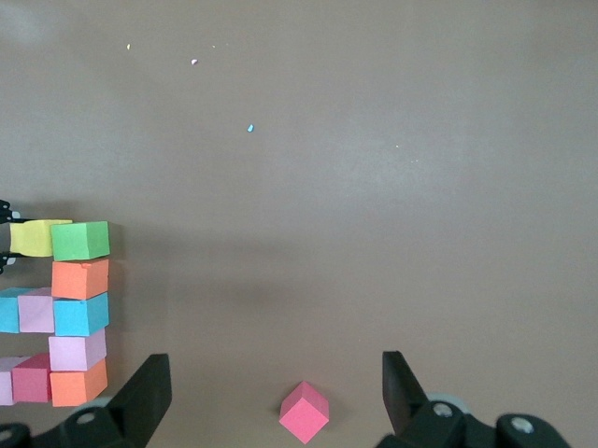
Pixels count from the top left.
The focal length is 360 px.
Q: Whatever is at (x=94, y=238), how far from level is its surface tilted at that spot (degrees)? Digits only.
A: 87
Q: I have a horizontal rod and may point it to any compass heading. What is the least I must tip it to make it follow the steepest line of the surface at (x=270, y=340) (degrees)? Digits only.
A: 0
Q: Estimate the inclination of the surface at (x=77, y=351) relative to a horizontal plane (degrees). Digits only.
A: 2
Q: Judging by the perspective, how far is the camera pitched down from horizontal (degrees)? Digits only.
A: 84
